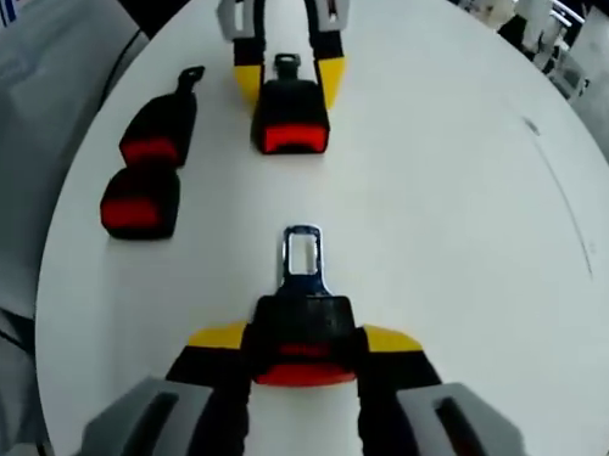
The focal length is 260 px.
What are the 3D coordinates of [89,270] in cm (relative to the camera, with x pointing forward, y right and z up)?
(13.3, -15.0, -3.3)

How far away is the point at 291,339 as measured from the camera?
0.109 metres

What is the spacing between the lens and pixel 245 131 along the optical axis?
195 millimetres

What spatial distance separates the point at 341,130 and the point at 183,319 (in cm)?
18.4

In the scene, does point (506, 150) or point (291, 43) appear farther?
point (291, 43)

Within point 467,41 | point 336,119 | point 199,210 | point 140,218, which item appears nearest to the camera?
point 140,218

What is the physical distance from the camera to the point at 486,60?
0.374 m

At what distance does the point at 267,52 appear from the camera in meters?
0.260

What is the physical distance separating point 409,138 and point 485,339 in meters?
0.179

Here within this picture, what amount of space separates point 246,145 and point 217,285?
0.108 meters

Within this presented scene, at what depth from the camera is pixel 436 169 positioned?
0.196 meters

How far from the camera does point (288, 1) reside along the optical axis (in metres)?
0.385

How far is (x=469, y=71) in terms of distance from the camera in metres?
0.314

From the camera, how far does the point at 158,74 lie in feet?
0.766

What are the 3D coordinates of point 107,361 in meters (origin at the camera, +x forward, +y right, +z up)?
(0.110, -0.122, -0.087)

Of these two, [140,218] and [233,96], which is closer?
[140,218]

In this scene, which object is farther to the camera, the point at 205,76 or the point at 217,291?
the point at 205,76

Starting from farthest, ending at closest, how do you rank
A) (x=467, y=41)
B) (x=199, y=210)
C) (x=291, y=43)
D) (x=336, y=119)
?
(x=467, y=41)
(x=291, y=43)
(x=336, y=119)
(x=199, y=210)

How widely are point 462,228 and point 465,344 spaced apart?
3.46 inches

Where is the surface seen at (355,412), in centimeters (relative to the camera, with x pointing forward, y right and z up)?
(11.6, 2.9, -10.5)

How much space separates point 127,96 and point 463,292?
37.3 cm

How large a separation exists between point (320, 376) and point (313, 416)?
37 mm

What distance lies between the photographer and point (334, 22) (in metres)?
0.142
